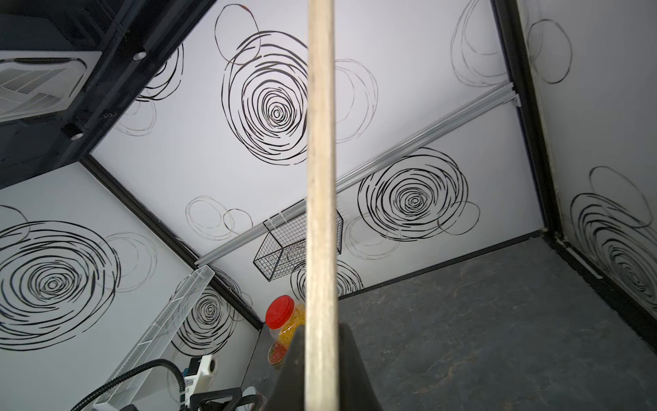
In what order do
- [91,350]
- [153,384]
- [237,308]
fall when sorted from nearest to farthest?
[91,350]
[153,384]
[237,308]

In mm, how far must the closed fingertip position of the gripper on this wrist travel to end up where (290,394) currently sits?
36

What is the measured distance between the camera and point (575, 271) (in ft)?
1.806

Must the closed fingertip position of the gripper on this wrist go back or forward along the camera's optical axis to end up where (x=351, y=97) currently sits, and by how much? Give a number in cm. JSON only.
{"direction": "forward", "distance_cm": 51.2}

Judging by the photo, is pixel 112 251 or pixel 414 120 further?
pixel 112 251

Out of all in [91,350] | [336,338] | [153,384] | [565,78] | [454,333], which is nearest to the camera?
[336,338]

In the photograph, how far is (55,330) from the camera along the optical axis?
610 millimetres

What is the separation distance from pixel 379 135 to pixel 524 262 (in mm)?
516

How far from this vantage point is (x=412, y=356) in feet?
2.036

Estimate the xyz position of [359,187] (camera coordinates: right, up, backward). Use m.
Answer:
(0.121, 0.051, -0.736)

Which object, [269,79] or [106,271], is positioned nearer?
[269,79]

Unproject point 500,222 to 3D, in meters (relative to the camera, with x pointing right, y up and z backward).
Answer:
(0.550, -0.050, -0.705)

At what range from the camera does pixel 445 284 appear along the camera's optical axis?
0.720 m

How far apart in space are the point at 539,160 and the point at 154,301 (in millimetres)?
1255

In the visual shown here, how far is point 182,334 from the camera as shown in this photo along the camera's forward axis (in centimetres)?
86.1

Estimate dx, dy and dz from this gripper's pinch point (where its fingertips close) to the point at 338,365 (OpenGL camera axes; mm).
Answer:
(4, 6, 27)

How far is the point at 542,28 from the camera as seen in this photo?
417mm

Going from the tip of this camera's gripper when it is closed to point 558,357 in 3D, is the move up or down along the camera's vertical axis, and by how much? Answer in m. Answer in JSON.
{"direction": "down", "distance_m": 0.236}

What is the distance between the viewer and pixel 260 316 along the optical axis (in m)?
1.150

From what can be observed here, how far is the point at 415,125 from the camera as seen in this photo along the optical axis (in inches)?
24.24

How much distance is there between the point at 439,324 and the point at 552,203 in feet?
1.438

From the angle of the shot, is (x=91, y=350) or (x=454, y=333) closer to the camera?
(x=454, y=333)

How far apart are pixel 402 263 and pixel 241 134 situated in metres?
0.689

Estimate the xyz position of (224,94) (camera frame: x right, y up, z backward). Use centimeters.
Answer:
(-27.1, 28.9, -64.3)

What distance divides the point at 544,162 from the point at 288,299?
2.661ft

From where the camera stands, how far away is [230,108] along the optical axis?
660 millimetres

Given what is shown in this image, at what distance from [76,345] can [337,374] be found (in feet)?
3.083
